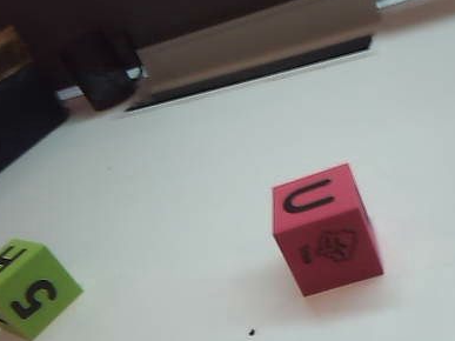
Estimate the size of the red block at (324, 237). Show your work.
True span ~ 6.8 cm
Endpoints: (305, 178), (340, 285)
Span in the image = sqrt((340 - 305)**2 + (285 - 178)**2) = 113 px
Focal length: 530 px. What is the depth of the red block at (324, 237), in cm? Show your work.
Depth = focal length * true span / span in the image = 530 * 6.8 / 113 = 31.9 cm
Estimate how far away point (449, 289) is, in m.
0.284
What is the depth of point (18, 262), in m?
0.387
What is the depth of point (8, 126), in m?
0.774
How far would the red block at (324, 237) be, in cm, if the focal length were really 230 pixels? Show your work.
Depth = focal length * true span / span in the image = 230 * 6.8 / 113 = 13.8 cm
